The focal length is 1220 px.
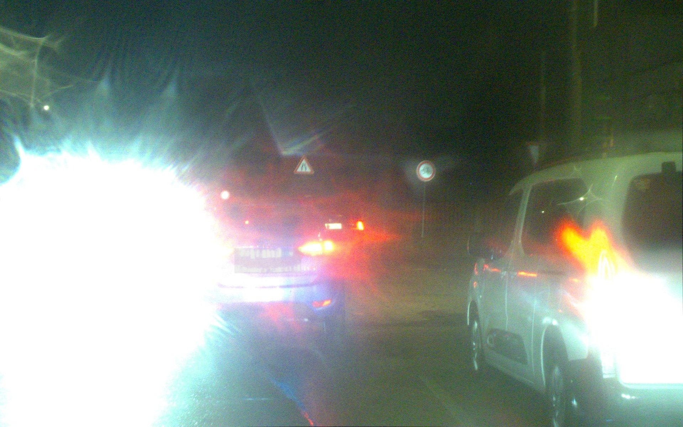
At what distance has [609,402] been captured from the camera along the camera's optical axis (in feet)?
20.8

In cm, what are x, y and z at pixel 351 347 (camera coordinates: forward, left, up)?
(1250, -13, -141)

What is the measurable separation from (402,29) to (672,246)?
98.7 feet

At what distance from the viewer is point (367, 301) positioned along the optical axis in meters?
12.5

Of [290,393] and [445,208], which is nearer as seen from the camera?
[290,393]

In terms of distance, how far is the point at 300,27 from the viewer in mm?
36632

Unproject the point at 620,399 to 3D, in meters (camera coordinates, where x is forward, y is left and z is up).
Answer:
(6.30, -1.46, -0.98)

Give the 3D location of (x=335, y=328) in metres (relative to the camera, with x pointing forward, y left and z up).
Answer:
(12.47, 0.04, -1.21)

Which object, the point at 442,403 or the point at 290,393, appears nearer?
the point at 442,403

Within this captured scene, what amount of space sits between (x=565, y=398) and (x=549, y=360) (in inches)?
17.2

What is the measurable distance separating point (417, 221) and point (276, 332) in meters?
23.9

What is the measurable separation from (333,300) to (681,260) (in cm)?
654

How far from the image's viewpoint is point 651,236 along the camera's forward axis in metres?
6.36

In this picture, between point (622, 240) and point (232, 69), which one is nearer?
point (622, 240)

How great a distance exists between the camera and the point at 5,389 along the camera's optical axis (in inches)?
452

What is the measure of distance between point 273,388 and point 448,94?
79.7ft

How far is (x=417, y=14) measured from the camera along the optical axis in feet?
128

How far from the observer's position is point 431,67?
3560 centimetres

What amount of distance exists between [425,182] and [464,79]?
10.5ft

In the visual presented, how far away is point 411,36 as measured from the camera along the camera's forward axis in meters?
35.9

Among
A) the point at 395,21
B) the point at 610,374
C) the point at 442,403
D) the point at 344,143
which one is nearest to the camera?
the point at 610,374

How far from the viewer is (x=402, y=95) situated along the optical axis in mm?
35907

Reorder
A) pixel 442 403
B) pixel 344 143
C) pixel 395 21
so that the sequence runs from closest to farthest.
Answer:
pixel 442 403, pixel 395 21, pixel 344 143
